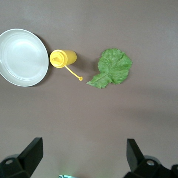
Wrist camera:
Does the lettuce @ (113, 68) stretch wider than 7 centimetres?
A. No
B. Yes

B. Yes

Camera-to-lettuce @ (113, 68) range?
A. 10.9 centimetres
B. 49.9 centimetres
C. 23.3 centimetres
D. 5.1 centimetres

B. 49.9 centimetres

